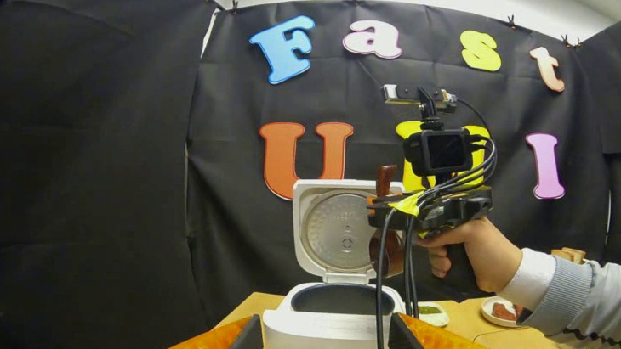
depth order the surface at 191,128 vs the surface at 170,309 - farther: the surface at 191,128
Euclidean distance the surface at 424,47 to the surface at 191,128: 93.4 cm
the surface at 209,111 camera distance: 93.1 cm
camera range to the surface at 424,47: 87.7 cm
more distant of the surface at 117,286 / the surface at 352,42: the surface at 352,42
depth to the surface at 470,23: 85.2 cm
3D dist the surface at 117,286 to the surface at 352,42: 123.1 cm
